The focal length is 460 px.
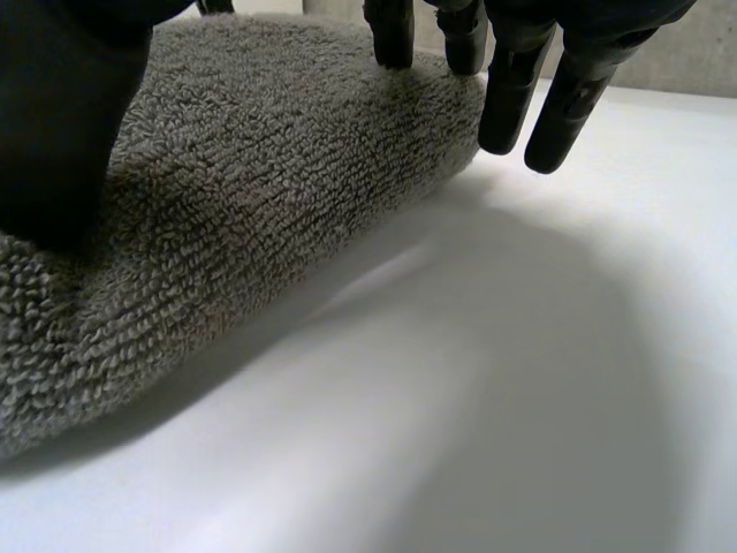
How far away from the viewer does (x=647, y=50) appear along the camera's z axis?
536mm

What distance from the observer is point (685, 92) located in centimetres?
52.5

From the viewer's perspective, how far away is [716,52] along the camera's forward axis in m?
0.49

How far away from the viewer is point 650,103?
1.552 feet

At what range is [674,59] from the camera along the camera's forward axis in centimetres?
52.1
